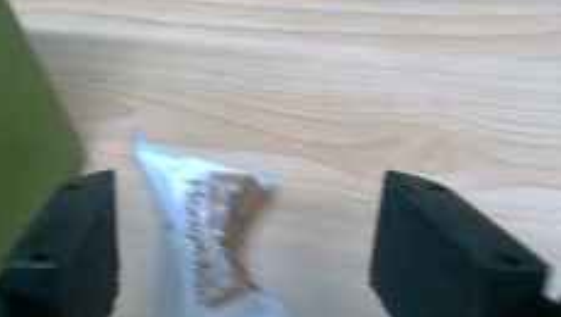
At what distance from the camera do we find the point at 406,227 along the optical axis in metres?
0.094

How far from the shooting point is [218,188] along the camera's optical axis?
0.154m

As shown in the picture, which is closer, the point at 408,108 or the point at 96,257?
the point at 96,257

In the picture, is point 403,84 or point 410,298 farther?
point 403,84

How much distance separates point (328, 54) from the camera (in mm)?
206

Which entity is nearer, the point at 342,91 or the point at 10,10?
the point at 10,10

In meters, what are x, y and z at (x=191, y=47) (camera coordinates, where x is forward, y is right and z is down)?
(0.213, -0.036, -0.044)

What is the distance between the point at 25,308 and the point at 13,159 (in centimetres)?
8.7

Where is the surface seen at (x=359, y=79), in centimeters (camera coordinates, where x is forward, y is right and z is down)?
(19.8, 2.7, -2.8)

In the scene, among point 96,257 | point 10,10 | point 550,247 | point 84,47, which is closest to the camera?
point 96,257

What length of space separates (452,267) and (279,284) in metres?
0.077

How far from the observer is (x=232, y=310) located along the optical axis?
0.136m

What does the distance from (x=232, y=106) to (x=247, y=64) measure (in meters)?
0.022

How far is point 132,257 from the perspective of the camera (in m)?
0.156

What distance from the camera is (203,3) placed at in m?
0.229

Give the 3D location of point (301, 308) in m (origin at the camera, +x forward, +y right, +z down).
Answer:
(0.146, 0.005, 0.041)

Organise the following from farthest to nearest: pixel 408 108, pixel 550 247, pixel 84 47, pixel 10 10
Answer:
pixel 84 47, pixel 408 108, pixel 550 247, pixel 10 10

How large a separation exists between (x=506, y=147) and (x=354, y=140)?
45mm

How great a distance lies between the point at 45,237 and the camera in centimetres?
7.2

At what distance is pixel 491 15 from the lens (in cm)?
21.6

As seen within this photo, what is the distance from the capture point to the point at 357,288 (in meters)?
0.150

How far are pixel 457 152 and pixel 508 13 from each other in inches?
2.78

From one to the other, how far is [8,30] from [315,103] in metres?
0.103
